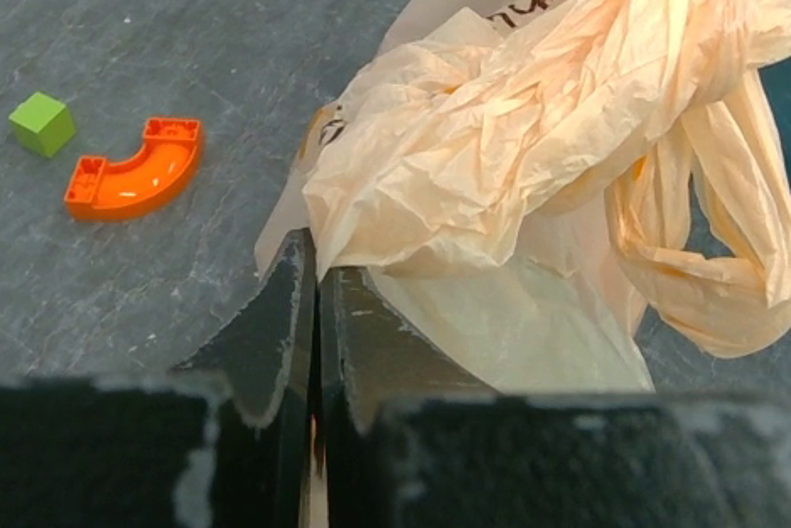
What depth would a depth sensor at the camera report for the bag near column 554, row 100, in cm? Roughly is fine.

12

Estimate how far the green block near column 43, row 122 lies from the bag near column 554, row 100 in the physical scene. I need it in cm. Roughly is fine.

37

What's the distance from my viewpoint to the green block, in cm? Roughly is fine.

42

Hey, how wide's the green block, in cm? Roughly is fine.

3

